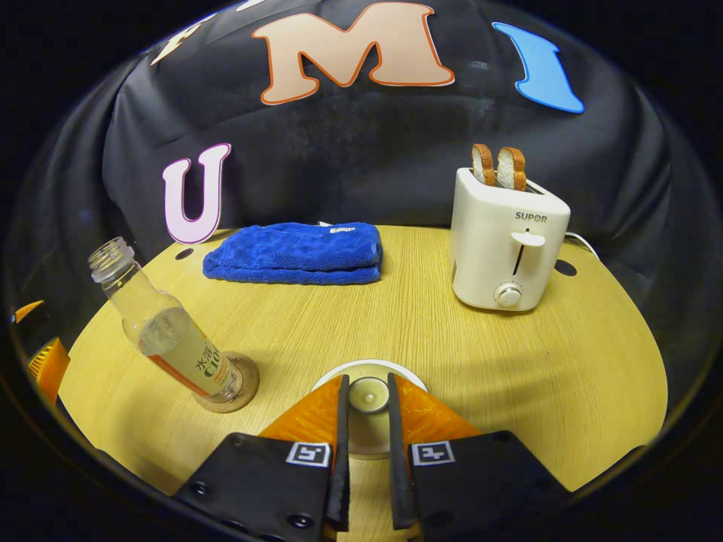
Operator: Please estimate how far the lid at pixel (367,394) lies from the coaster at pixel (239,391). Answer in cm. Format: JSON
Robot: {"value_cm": 16}
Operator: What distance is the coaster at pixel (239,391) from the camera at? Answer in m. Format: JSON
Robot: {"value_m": 0.20}
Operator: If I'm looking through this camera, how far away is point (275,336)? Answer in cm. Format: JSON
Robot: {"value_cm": 28}
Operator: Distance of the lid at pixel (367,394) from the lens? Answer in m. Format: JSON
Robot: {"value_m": 0.12}
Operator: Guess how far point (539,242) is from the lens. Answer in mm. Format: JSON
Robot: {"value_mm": 191}
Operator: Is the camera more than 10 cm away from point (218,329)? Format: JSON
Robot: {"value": true}
